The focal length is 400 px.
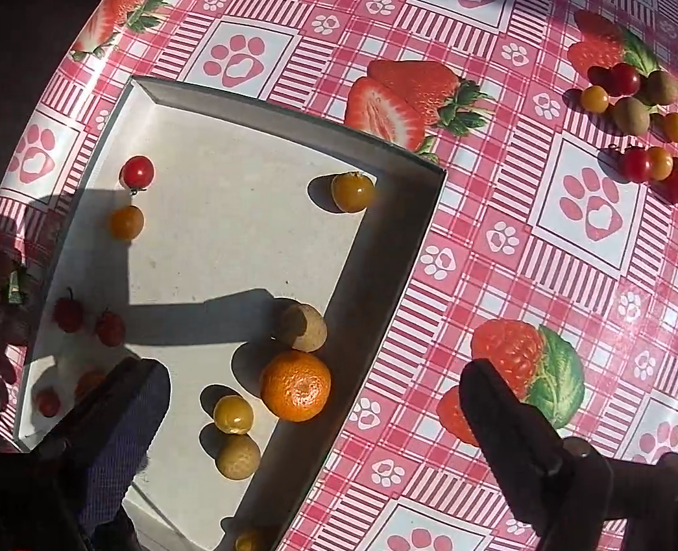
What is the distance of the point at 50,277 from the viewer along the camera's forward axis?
222mm

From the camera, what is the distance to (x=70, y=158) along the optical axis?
0.248 metres

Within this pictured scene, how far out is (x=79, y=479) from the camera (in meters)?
0.063

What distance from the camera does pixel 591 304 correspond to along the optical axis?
20.8 centimetres

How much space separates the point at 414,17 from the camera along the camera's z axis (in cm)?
23.2

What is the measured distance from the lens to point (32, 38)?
2.971 ft

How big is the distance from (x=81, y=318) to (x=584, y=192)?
34.7cm

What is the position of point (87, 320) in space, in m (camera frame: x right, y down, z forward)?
(-0.181, 0.035, 0.246)

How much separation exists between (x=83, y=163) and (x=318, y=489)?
287 millimetres

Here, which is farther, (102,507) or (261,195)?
(261,195)

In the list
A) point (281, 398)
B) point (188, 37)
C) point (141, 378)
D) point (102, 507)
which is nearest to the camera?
point (102, 507)

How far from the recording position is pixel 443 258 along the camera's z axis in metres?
0.222

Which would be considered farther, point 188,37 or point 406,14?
point 188,37

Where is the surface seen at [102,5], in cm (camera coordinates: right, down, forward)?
(-17.6, -20.2, 20.9)

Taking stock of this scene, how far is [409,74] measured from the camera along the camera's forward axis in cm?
23.0

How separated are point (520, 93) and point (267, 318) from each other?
214mm

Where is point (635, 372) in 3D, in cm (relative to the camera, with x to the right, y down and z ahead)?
(19.3, 6.5, 20.1)

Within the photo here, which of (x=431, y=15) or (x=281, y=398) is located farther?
(x=431, y=15)

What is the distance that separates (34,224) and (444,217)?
0.985ft

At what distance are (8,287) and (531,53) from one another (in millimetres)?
434

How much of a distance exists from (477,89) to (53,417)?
393mm

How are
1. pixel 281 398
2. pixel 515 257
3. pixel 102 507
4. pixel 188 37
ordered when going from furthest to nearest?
pixel 188 37 > pixel 515 257 > pixel 281 398 > pixel 102 507

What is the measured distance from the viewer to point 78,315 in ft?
0.779
